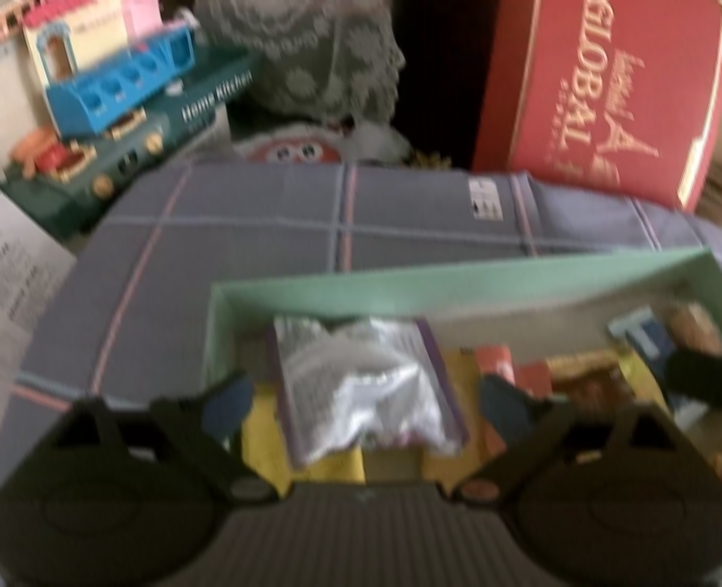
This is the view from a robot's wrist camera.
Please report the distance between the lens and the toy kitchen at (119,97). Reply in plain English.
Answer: Somewhere near 46.2 centimetres.
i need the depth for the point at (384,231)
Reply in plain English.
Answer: It's roughly 29.8 centimetres from the lens.
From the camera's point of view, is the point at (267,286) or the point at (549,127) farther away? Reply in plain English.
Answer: The point at (549,127).
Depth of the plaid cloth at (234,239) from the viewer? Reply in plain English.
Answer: Close to 29.1 centimetres.
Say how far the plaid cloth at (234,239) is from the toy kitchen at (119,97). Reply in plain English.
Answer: About 41.5 centimetres, straight-line.
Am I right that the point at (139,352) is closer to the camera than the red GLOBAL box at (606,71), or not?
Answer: yes
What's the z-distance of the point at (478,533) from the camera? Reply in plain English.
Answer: Close to 5.0 centimetres.
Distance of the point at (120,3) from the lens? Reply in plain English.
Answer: 42.8 centimetres from the camera.
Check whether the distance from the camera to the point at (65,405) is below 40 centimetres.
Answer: yes
